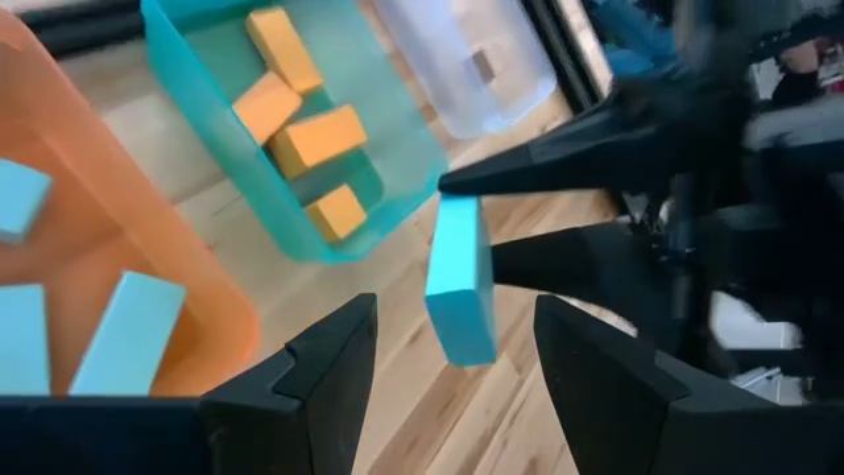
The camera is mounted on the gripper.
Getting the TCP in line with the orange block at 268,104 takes 0.118 meters to the left and 0.044 meters up.
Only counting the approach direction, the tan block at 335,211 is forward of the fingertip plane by 0.187 meters.
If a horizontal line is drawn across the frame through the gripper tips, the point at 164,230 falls above it.
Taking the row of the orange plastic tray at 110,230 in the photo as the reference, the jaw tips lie below it.
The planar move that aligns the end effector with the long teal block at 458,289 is 0.001 meters to the left and 0.005 meters up.
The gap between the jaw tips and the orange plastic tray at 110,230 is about 0.223 meters.
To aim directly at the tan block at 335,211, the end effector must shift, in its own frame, down.
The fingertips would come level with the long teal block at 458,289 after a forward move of 0.006 meters.
